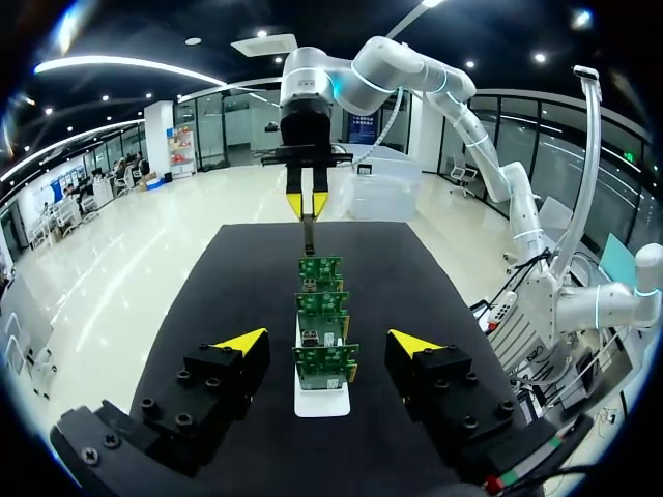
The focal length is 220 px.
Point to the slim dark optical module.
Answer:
(309, 239)

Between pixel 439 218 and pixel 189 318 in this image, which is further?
pixel 439 218

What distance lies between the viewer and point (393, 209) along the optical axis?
8.327ft

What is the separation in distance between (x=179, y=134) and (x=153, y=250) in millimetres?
4240

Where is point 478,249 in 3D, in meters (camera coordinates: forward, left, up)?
(2.211, -1.733, 0.037)

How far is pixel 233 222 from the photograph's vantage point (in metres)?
2.469

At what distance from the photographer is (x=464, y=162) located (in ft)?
12.956

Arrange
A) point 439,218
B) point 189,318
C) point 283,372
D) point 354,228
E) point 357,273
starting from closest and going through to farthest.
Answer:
point 283,372 → point 189,318 → point 357,273 → point 354,228 → point 439,218

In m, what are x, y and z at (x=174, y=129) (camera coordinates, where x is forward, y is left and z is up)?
(3.965, 4.249, 3.262)

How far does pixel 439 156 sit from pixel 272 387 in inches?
240.84

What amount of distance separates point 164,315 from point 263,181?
317.4 centimetres

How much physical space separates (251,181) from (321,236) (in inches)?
147.88

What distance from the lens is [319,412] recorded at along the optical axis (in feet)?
0.821

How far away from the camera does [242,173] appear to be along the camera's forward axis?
14.502 feet

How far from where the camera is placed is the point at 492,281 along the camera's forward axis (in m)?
1.715

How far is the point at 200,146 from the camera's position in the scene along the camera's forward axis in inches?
179.01

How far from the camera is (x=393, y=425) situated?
233mm

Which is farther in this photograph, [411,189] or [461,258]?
[411,189]
